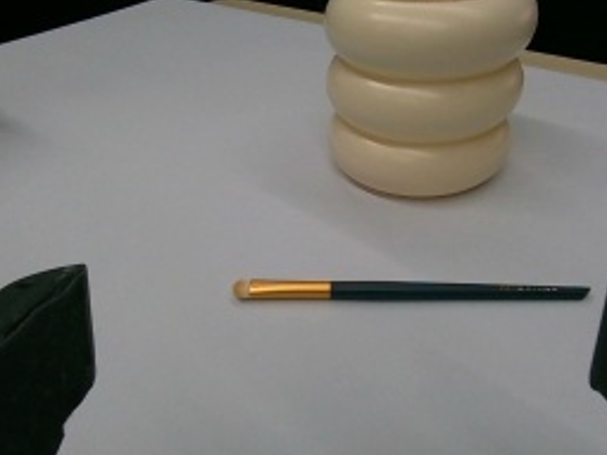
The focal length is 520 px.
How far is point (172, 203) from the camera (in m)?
0.296
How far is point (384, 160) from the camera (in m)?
0.267
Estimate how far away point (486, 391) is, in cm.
18.3
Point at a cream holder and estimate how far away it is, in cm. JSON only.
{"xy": [429, 22], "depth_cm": 22.7}
